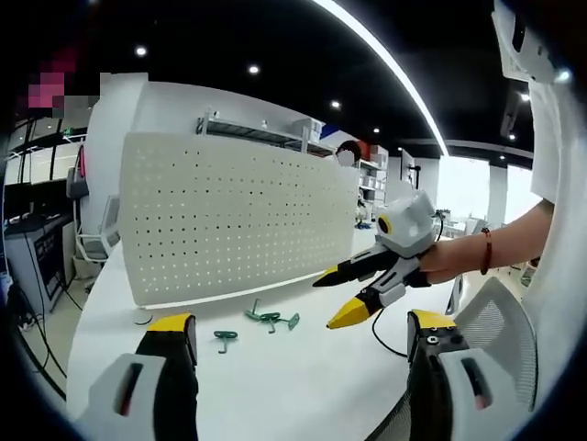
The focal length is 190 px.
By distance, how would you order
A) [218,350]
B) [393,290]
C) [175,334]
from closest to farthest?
[175,334], [393,290], [218,350]

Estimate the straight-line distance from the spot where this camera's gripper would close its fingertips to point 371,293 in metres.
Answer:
0.119

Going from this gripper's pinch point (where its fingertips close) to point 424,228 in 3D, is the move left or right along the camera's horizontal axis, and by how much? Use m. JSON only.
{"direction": "right", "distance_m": 0.157}

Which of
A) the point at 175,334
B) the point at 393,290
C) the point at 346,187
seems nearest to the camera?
the point at 175,334

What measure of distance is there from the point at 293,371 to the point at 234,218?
1.085ft

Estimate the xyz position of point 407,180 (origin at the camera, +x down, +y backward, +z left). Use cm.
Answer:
(-52.9, -202.3, -131.2)

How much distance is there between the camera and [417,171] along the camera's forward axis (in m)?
1.909

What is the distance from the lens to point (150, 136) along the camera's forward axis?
0.262m

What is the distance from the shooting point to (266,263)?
0.495 meters

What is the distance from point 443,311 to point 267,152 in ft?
2.073

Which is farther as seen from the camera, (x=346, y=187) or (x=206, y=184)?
(x=346, y=187)

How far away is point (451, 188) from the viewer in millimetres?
4204

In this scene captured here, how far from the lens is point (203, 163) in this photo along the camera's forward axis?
0.347m

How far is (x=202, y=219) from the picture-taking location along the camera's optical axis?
1.213 feet

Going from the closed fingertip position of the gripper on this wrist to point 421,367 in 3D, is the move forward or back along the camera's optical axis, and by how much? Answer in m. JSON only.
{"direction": "back", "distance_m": 0.068}

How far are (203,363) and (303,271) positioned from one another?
40.7 cm

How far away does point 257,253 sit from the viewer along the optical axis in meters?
0.471

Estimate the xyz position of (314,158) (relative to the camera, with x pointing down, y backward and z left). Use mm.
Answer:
(-188, -528, -45)

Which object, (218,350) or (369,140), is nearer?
(218,350)

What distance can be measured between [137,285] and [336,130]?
4.515 metres

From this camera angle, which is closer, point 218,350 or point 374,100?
point 218,350

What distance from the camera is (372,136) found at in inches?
182.27

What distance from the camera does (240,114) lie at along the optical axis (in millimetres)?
2620

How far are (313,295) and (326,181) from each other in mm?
333

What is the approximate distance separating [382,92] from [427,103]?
0.963 meters

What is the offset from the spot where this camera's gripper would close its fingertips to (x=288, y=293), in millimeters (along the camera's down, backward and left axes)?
(133, -371, 24)

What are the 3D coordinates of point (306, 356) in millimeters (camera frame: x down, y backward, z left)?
(226, -276, -14)
